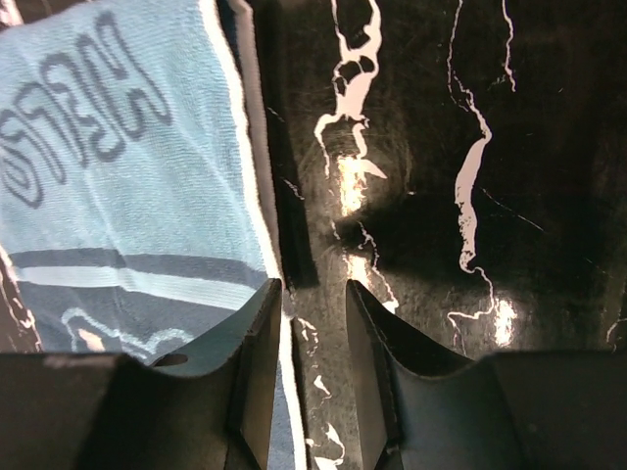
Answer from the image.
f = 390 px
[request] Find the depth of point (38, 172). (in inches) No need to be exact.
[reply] 9 inches
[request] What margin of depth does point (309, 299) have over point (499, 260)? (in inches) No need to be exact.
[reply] 2 inches
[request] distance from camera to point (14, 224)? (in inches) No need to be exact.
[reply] 10 inches
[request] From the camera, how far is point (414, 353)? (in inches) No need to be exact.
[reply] 3 inches
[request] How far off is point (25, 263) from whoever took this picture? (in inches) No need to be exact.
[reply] 11 inches
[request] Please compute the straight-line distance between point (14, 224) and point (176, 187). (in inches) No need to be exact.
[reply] 7 inches
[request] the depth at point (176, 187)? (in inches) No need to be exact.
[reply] 7 inches
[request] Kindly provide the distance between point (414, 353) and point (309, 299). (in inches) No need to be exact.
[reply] 4 inches
